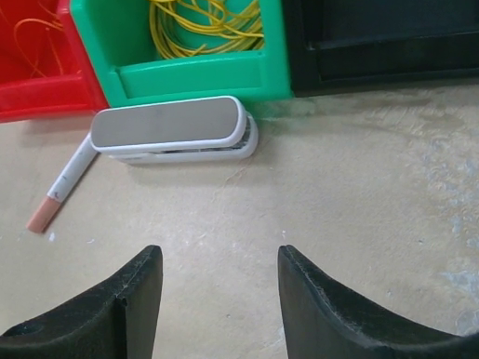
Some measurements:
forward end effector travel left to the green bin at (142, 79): 14 cm.
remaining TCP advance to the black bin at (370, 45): 11 cm.
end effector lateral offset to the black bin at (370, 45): Right 7 cm.
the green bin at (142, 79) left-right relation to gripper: Left.
